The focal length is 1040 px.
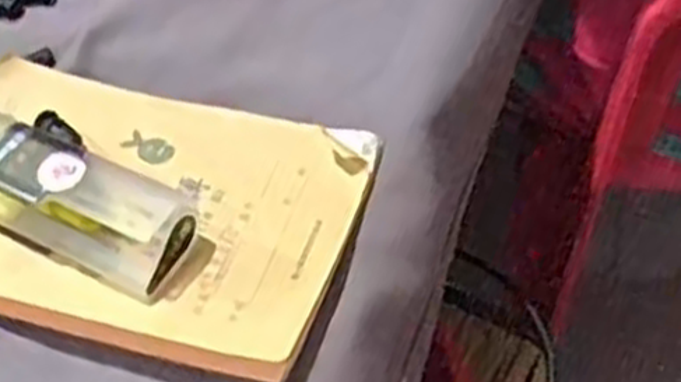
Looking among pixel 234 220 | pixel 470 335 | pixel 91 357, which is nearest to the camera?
pixel 91 357

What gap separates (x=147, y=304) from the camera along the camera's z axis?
1.454ft

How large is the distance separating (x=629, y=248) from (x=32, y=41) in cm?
73.6

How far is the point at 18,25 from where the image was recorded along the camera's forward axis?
22.06 inches

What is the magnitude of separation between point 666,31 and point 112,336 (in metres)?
0.438

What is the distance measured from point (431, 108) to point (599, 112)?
29.0 centimetres

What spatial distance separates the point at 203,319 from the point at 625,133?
0.452m

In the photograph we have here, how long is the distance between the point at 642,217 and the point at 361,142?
0.667 meters

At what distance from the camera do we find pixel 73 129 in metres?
0.511

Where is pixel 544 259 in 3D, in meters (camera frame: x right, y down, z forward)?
(0.193, 0.065, 0.987)

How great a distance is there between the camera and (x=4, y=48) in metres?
0.560

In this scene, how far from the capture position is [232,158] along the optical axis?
1.643ft

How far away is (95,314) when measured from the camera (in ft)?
1.462

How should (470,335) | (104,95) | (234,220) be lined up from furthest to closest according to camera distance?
1. (470,335)
2. (104,95)
3. (234,220)

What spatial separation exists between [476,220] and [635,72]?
0.273 metres

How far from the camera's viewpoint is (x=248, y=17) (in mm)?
572

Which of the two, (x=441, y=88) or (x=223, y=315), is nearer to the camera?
(x=223, y=315)

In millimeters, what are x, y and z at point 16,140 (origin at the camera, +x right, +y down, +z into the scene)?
(-147, -23, 464)

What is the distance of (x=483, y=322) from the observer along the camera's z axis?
0.693 m

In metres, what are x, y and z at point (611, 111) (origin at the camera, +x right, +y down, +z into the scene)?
(0.200, -0.059, 0.771)

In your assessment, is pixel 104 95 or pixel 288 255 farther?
pixel 104 95

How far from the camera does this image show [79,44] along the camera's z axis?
1.778 feet

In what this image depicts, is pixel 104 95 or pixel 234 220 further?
pixel 104 95
